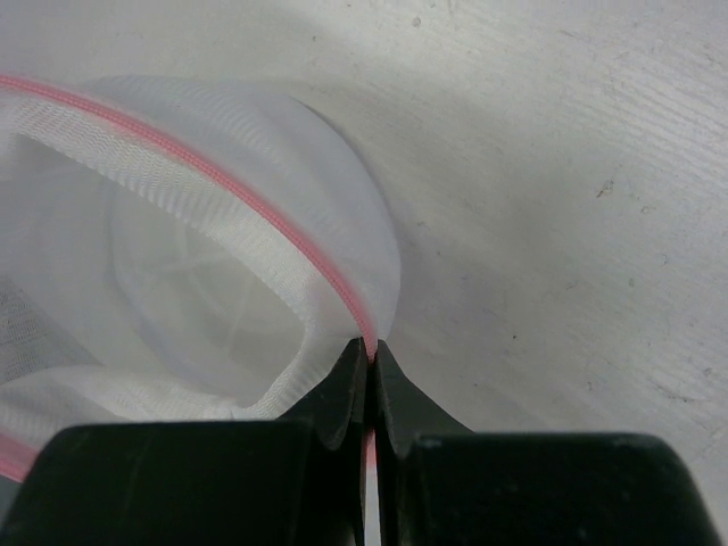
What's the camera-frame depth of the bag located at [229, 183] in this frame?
From where the picture was taken, the bag located at [229, 183] is about 12.0 centimeters away.
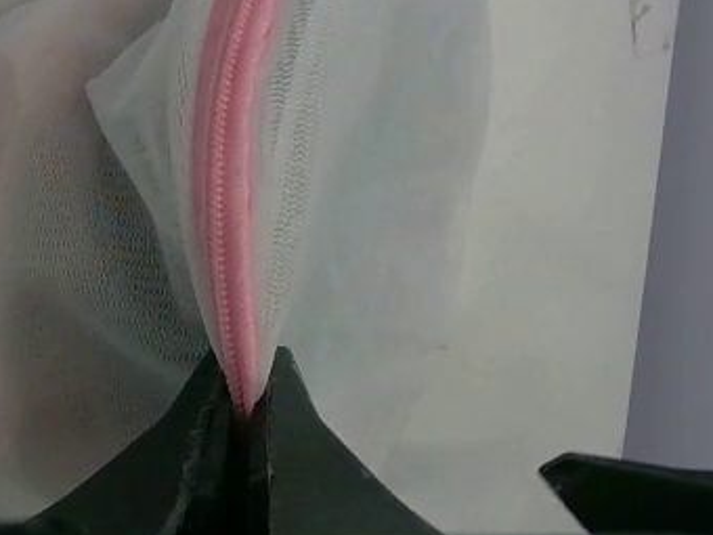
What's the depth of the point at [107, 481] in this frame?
From where the picture was taken, the point at [107, 481] is about 8.9 centimeters away.
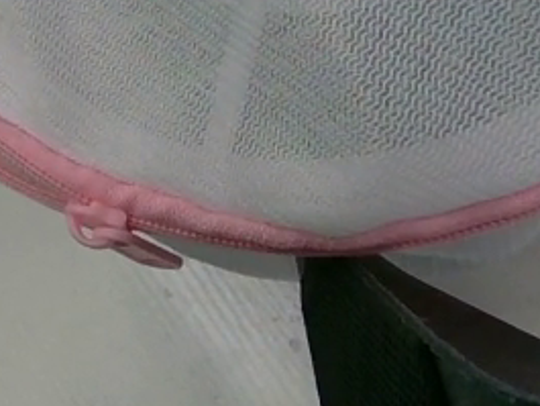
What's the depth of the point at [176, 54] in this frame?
From where the picture was taken, the point at [176, 54] is about 11.4 centimeters away.
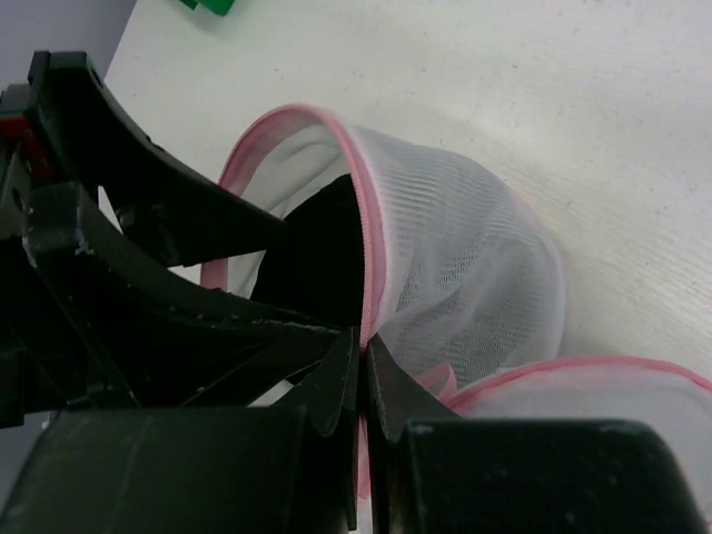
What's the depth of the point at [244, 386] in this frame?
From where the picture was taken, the point at [244, 386] is about 16.7 centimeters away.
